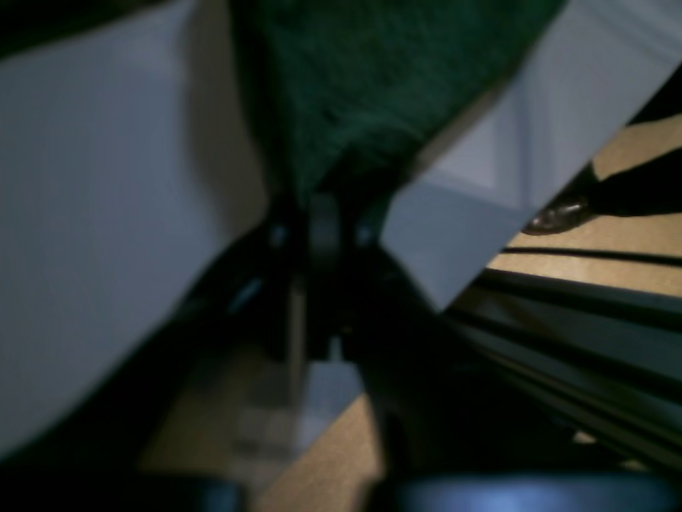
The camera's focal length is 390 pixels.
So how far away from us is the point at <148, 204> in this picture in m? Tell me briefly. 0.099 meters.
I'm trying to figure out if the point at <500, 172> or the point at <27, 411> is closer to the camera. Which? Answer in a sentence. That's the point at <27, 411>.
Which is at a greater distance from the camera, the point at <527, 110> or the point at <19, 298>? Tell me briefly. Probably the point at <527, 110>.
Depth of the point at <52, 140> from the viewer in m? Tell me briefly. 0.091 meters from the camera.
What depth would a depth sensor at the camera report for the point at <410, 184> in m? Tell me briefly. Approximately 0.125 meters.
